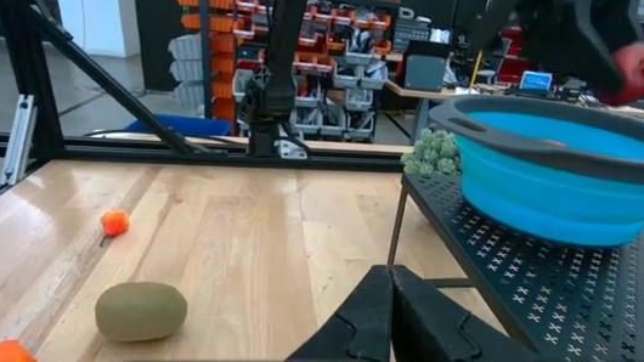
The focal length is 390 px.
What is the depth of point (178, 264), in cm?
44.6
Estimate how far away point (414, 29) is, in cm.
384.3
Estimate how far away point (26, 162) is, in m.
0.606
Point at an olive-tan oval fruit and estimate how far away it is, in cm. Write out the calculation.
Pixel: (140, 307)
Edges: (139, 282), (143, 340)
Span in the image = sqrt((143 - 139)^2 + (340 - 282)^2) = 58 px
Physical span: about 5.0 cm
Distance = focal length * physical span / span in the image = 390 * 5.0 / 58 = 33.6 cm
